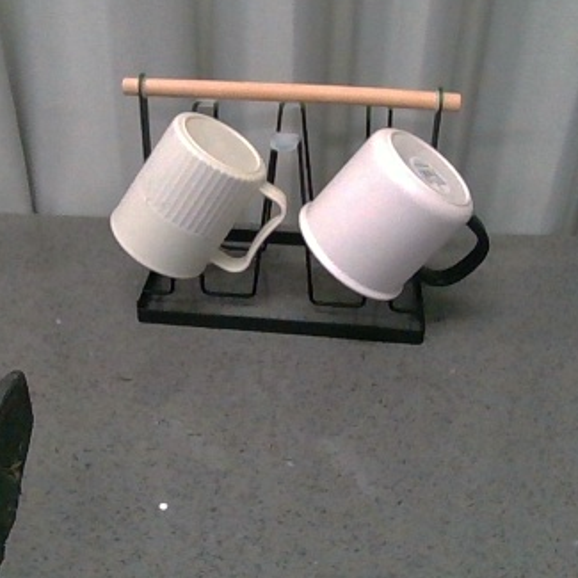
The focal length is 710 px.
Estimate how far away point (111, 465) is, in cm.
44.1
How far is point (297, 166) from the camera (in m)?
0.533
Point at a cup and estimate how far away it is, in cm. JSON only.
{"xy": [203, 169], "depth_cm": 47.1}
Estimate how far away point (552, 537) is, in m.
0.397
